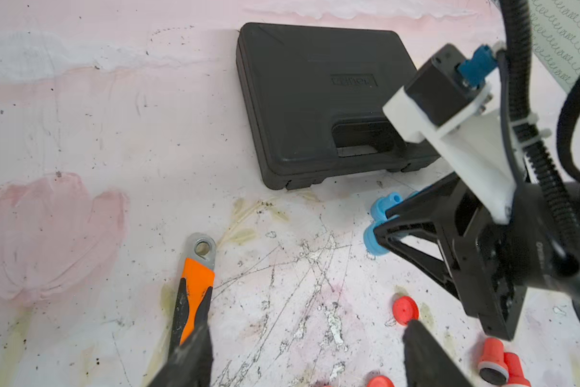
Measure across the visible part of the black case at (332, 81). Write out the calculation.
Physical span ~ 18.2 cm
Edges: (324, 27), (347, 173)
Span in the image = sqrt((347 - 324)**2 + (173 - 27)**2) = 148 px
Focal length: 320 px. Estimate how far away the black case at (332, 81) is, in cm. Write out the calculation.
Distance from the camera = focal length * physical span / span in the image = 320 * 18.2 / 148 = 39.4 cm
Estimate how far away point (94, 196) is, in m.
0.300
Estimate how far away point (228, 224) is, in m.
0.324
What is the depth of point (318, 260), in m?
0.335
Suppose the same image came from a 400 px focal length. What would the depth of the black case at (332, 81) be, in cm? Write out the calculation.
Distance from the camera = focal length * physical span / span in the image = 400 * 18.2 / 148 = 49.2 cm
